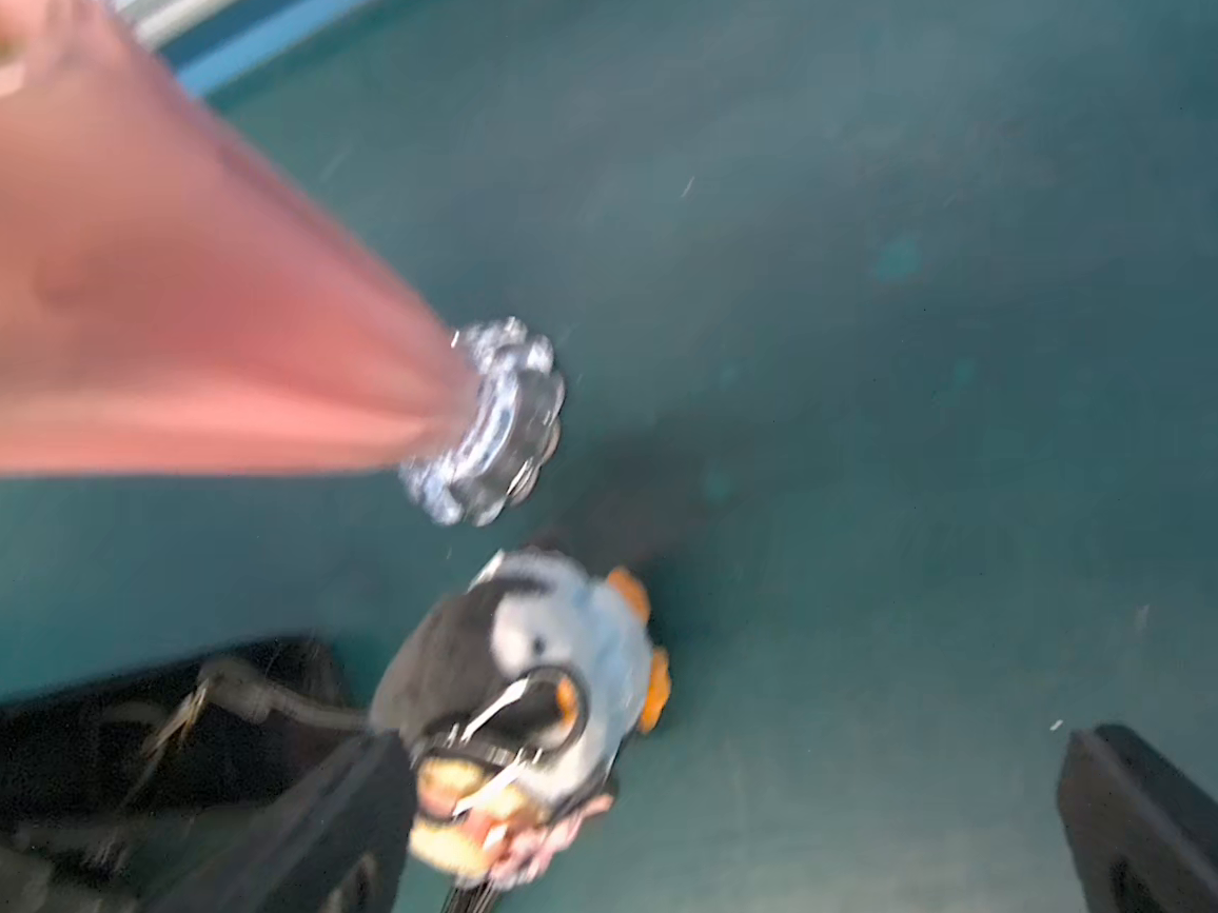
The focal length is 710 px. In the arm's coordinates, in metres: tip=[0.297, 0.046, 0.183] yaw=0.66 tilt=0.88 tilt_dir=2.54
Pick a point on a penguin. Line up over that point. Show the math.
Penguin: at (531, 661)
Going straight down, the gripper lands at: (902, 740)
Gap right in the image: about -0.097 m
Gap up in the image: about 0.021 m
Image right, in the arm's axes = (cos(yaw), sin(yaw)) = (cos(0.66), sin(0.66)) = (0.790, 0.613)
Image up, in the arm's axes = (-sin(yaw), cos(yaw)) = (-0.613, 0.790)
Move = gap right * image right + gap up * image up = -0.097 * (0.790, 0.613) + 0.021 * (-0.613, 0.790) = (-0.090, -0.043) m
New position = tip + move = (0.297, 0.046) + (-0.090, -0.043) = (0.207, 0.003) m
Length of the move = sqrt((-0.090)^2 + (-0.043)^2) = 0.100 m
Lined up before moving (within 0.02 m)? 0.100 >= 0.02, so no
